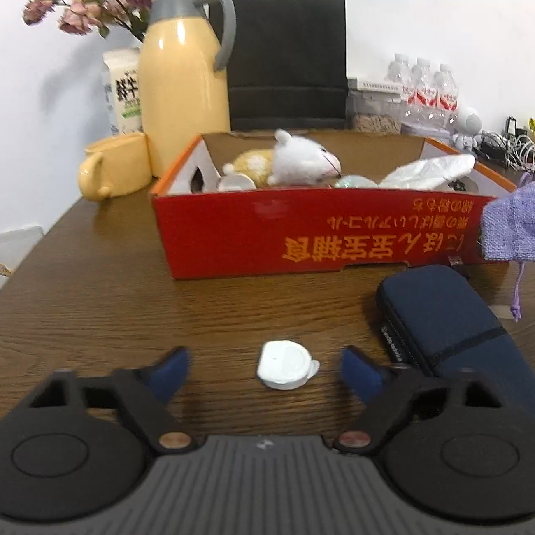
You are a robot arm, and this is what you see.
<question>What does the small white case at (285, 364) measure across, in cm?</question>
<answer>About 3.1 cm.</answer>
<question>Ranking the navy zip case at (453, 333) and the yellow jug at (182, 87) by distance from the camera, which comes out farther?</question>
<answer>The yellow jug.</answer>
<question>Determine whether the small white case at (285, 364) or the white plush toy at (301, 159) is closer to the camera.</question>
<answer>The small white case.</answer>
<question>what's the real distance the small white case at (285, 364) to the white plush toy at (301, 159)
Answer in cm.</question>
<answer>About 17.6 cm.</answer>
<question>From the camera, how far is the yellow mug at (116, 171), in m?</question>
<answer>About 0.375 m.</answer>
